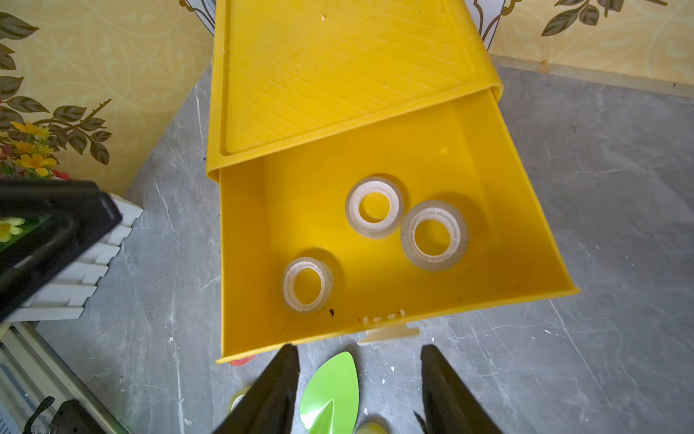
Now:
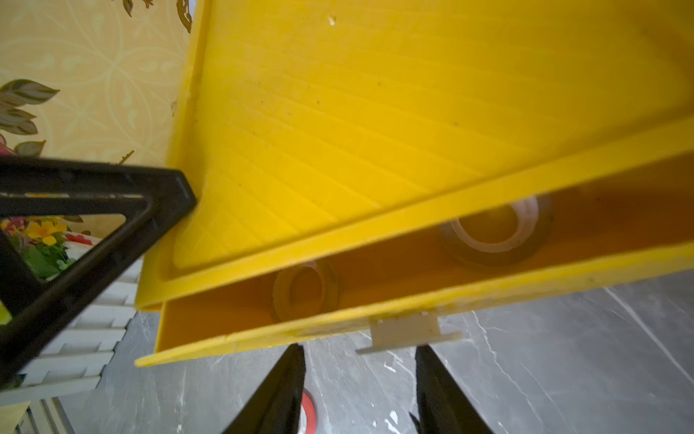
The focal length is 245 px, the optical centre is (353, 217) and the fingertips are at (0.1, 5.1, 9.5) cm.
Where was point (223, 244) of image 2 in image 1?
[259, 139]
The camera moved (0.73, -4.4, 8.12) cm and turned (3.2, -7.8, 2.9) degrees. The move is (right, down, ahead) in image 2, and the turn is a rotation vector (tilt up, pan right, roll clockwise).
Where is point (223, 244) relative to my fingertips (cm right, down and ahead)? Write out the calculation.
Match in image 1: (259, 139)
Lens distortion: small, but non-square pixels can throw off triangulation
Depth by eye ≈ 8.7 cm
Right of the camera = (x - centre x) * depth / focal length = (223 - 353) * 8.7 / 245 = -4.6 cm
Down from the camera = (y - centre y) * depth / focal length = (244 - 217) * 8.7 / 245 = 1.0 cm
From the fingertips = (right, down, depth) - fingertips = (-4.6, 1.0, 8.7) - (0.1, 5.1, 9.5) = (-4.7, -4.1, -0.8) cm
Between the fingers? no
